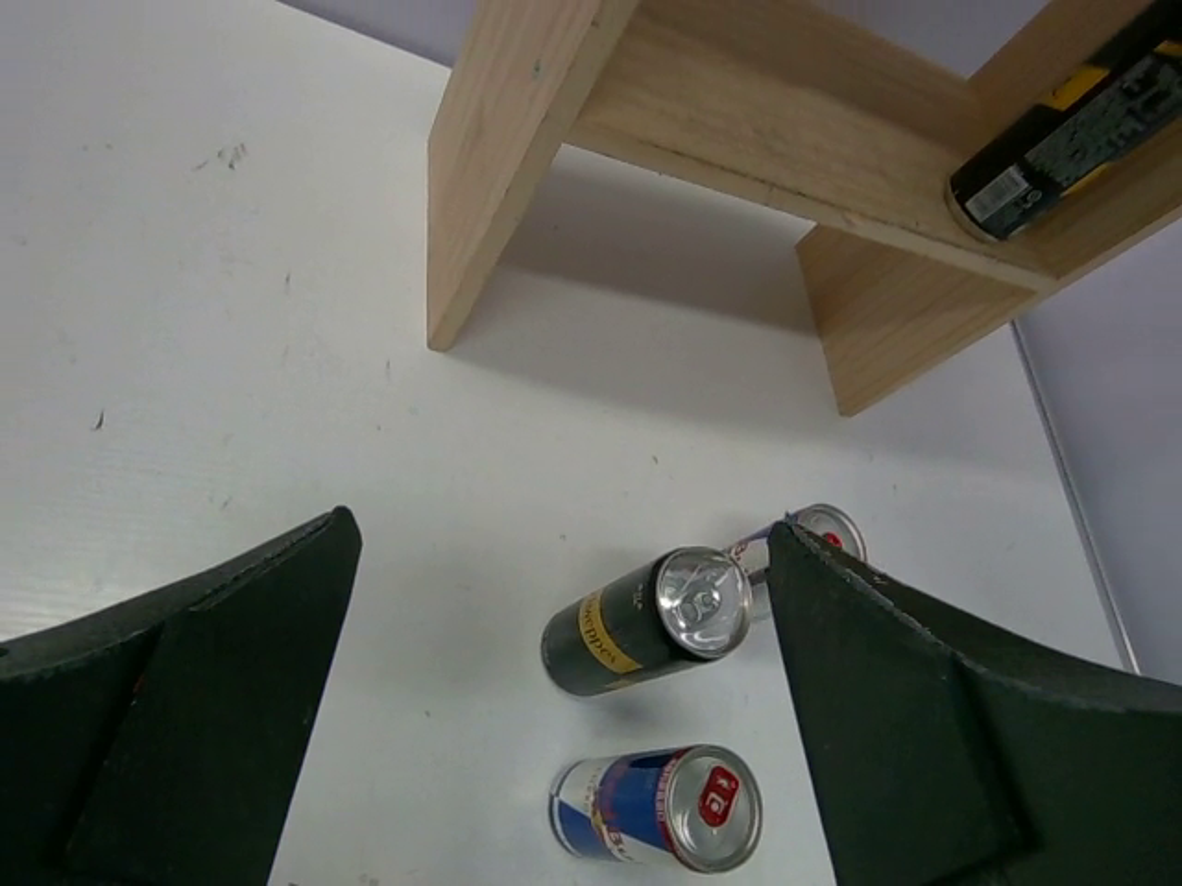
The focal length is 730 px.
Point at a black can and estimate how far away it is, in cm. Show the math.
Position in the image: (1121, 96)
Edges: (1053, 93), (1113, 163)
Size in the image = sqrt((1113 - 1053)^2 + (163 - 93)^2) = 92 px
True size: about 5.2 cm
Distance from the camera = focal length * true size / size in the image = 730 * 5.2 / 92 = 41.3 cm
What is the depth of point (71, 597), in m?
0.355
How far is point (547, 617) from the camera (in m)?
0.461
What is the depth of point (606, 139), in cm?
34.9
